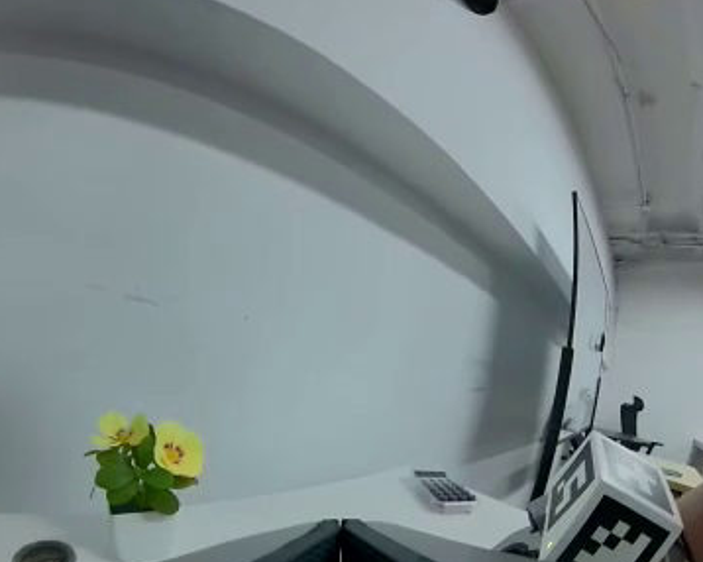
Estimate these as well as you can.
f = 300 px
Depth estimate for pixel <146, 474>, please. Use mm. No need to be exact. -> 178 millimetres, roughly.
What is the depth value of pixel <529, 228>? Use mm. No need to be exact. -> I'd estimate 1052 millimetres.
Depth of pixel <405, 260> from the viewer? Use mm. No need to be exact. -> That's 816 millimetres.
How far apart are pixel <116, 504> and pixel <405, 260> in real space, point to point? Use mm. No need to be exact. -> approx 780 millimetres
What's the 3D distance pixel <146, 474> to pixel <299, 417>? Use mm. No need to be exact. -> Approximately 398 millimetres.
Distance between pixel <503, 344> and pixel <476, 507> please
Use mm. No need to be exact. -> Roughly 913 millimetres.
